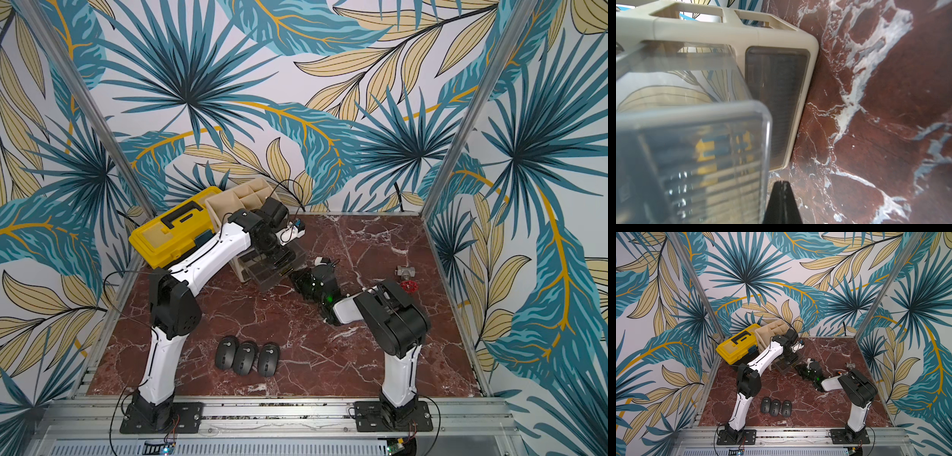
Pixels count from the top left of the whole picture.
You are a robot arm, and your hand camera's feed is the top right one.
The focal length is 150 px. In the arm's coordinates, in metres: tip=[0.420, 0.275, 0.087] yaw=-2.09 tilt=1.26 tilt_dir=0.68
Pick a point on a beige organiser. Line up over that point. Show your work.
Beige organiser: at (778, 39)
Where the gripper would land: (866, 169)
Gap right in the image ~ -0.053 m
Gap up in the image ~ 0.101 m
Image right, in the arm's axes = (cos(yaw), sin(yaw)) = (cos(-2.09), sin(-2.09)) = (-0.496, -0.868)
Image up, in the arm's axes = (-sin(yaw), cos(yaw)) = (0.868, -0.496)
Move = gap right * image right + gap up * image up = -0.053 * (-0.496, -0.868) + 0.101 * (0.868, -0.496) = (0.114, -0.004) m
New position = tip + move = (0.420, 0.275) + (0.114, -0.004) = (0.534, 0.271) m
Length of the move = sqrt(0.114**2 + (-0.004)**2) = 0.114 m
Lined up before moving (within 0.02 m)? 0.114 >= 0.02, so no
